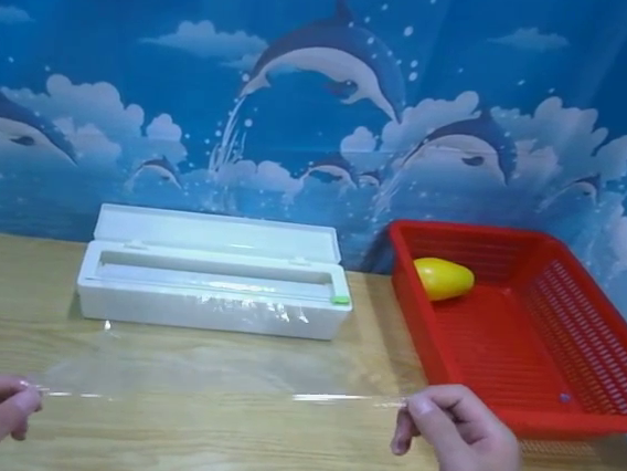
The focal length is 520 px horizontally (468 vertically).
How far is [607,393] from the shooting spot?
0.713 m

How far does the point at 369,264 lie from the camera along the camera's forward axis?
33.69 inches

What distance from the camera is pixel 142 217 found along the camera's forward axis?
27.34 inches

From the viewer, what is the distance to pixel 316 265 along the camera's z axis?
72.4cm

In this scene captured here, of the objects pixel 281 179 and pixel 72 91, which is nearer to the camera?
pixel 72 91

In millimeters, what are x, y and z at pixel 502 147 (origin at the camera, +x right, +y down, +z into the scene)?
(239, -123, 761)

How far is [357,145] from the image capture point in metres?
0.702

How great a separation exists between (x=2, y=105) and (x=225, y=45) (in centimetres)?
27.9

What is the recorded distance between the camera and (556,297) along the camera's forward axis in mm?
838

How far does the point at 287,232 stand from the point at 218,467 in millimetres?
362

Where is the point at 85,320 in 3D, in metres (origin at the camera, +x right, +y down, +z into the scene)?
(-0.296, 0.121, 0.638)

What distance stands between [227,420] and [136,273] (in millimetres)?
228

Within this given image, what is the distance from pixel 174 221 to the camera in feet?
2.321

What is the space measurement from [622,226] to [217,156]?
525 mm

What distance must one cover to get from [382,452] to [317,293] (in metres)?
0.222

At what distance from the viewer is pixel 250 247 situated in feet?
2.348

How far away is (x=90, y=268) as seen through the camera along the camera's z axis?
613mm

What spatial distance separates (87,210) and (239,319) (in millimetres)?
282

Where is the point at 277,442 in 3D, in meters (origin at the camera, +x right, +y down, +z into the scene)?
(-0.039, 0.257, 0.575)

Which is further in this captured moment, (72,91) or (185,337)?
(185,337)
